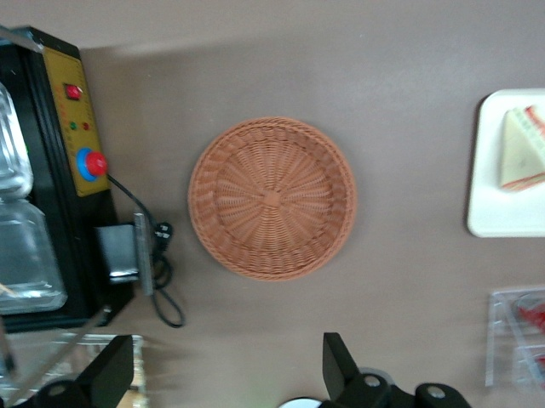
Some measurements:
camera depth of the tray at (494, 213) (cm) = 61.9
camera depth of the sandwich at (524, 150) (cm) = 59.2
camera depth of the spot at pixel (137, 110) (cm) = 60.4
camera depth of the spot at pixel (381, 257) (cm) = 64.9
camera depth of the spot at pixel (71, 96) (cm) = 53.7
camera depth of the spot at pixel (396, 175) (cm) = 61.4
